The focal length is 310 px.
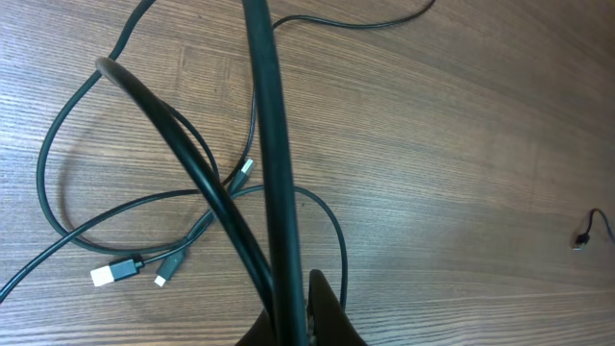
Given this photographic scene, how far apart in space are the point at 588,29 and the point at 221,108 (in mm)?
613

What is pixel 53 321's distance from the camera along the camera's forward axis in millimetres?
217

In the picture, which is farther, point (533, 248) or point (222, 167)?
point (533, 248)

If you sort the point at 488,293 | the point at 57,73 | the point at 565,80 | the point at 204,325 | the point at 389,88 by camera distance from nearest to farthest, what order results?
the point at 57,73
the point at 204,325
the point at 389,88
the point at 488,293
the point at 565,80

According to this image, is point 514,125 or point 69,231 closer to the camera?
point 69,231

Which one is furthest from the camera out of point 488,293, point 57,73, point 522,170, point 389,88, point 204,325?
point 522,170

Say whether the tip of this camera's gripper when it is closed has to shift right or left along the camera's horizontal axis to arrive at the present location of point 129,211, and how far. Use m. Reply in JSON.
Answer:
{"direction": "left", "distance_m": 0.135}

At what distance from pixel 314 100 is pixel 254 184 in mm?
99

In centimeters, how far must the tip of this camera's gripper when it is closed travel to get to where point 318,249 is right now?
21.1

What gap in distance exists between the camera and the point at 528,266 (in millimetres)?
441

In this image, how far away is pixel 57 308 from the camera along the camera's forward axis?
218 mm

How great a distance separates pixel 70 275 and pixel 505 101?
511 mm

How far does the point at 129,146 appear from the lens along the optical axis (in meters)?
0.236

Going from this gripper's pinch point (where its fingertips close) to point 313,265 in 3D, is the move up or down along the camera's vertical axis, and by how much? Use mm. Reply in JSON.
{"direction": "down", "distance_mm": 55}

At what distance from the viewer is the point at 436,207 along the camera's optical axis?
36.6cm

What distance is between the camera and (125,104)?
234 millimetres

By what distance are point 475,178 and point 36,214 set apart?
17.29 inches

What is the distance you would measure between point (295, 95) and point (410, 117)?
0.140 meters

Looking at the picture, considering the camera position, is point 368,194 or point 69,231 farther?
point 368,194

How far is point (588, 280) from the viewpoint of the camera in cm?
50.7

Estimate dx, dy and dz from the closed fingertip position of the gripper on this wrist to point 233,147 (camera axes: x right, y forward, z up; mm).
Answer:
(-63, 173, 56)

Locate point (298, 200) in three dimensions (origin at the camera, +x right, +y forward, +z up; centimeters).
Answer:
(-0.9, 29.4, -2.5)

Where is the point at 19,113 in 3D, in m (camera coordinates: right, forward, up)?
(-0.195, 0.209, 0.040)

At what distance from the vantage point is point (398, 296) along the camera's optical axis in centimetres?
34.4

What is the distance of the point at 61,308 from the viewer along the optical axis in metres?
0.219

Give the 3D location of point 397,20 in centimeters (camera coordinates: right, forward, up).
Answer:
(9.8, 34.1, 16.8)

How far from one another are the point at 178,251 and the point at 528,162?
468 mm
